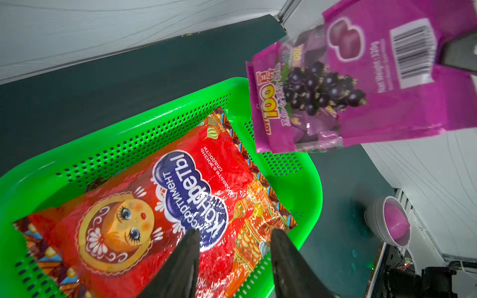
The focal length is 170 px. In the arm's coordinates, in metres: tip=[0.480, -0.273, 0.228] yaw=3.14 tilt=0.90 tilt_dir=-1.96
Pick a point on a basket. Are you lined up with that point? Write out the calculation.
Basket: at (52, 178)
Spot straight below the gripper: (194, 224)
Offset right in the image: about -0.141 m
Offset up in the image: about 0.043 m
Image right, in the arm's axes = (cos(yaw), sin(yaw)) = (cos(3.14), sin(3.14)) = (-1.000, 0.002)
Image up, in the arm's axes = (-sin(yaw), cos(yaw)) = (-0.002, -1.000)
Move = offset right * image right + offset up * image up = -0.141 * (-1.000, 0.002) + 0.043 * (-0.002, -1.000) = (0.141, -0.043) m
Goal = tip + move = (0.480, -0.273) + (0.141, -0.043) = (0.621, -0.316) m
Length of the move = sqrt(0.141^2 + (-0.043)^2) = 0.147 m
Lined up (within 0.02 m)? 0.147 >= 0.02, so no
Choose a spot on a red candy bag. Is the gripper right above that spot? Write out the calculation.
Red candy bag: at (105, 240)
Spot straight below the gripper: (194, 224)
Offset right in the image: about -0.083 m
Offset up in the image: about -0.011 m
Image right, in the arm's axes = (cos(yaw), sin(yaw)) = (cos(3.14), sin(3.14)) = (-1.000, 0.002)
Image up, in the arm's axes = (-sin(yaw), cos(yaw)) = (-0.002, -1.000)
Move = offset right * image right + offset up * image up = -0.083 * (-1.000, 0.002) + (-0.011) * (-0.002, -1.000) = (0.083, 0.011) m
Goal = tip + move = (0.480, -0.273) + (0.083, 0.011) = (0.563, -0.262) m
Length of the move = sqrt(0.083^2 + 0.011^2) = 0.084 m
Lined up (within 0.02 m)? 0.084 >= 0.02, so no
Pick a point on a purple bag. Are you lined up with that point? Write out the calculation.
Purple bag: at (351, 84)
Spot straight below the gripper: (194, 224)
Offset right in the image: about 0.103 m
Offset up in the image: about 0.113 m
Image right, in the arm's axes = (cos(yaw), sin(yaw)) = (cos(3.14), sin(3.14)) = (-1.000, 0.002)
Image up, in the arm's axes = (-sin(yaw), cos(yaw)) = (-0.002, -1.000)
Move = offset right * image right + offset up * image up = 0.103 * (-1.000, 0.002) + 0.113 * (-0.002, -1.000) = (-0.103, -0.113) m
Goal = tip + move = (0.480, -0.273) + (-0.103, -0.113) = (0.377, -0.386) m
Length of the move = sqrt((-0.103)^2 + (-0.113)^2) = 0.153 m
Lined up (within 0.02 m)? 0.153 >= 0.02, so no
